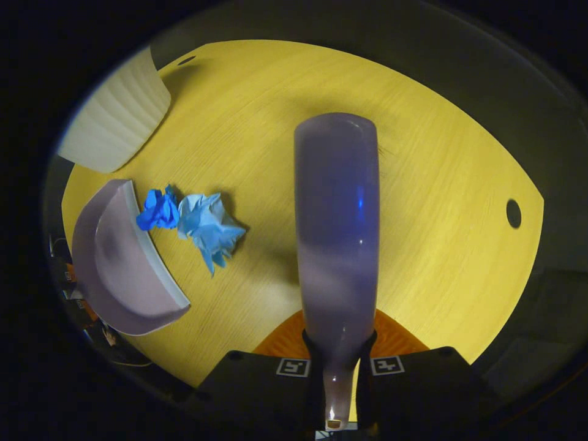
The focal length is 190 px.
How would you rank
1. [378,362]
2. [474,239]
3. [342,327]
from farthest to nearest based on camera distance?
[474,239], [342,327], [378,362]

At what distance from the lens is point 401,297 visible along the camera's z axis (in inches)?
6.72

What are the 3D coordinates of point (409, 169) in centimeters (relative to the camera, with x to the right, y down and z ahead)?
(13.1, -7.3, 17.9)

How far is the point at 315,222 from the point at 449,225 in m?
0.203

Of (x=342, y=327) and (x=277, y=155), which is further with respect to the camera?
(x=277, y=155)

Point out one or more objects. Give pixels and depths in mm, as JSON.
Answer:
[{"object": "broom", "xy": [337, 233], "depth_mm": 76}]

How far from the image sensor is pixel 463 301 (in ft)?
0.523

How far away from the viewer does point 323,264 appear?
79 millimetres

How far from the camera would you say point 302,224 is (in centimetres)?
8.5

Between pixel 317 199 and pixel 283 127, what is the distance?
0.165m

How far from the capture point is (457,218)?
169mm

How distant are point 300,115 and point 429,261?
0.841 ft

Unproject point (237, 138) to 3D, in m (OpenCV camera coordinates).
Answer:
(-0.076, -0.115, 0.197)

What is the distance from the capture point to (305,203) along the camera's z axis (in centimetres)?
8.2

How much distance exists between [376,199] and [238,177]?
6.18 inches

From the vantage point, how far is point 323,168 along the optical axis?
2.99 inches

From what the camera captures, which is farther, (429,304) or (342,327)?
(429,304)

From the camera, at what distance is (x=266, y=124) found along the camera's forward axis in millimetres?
194
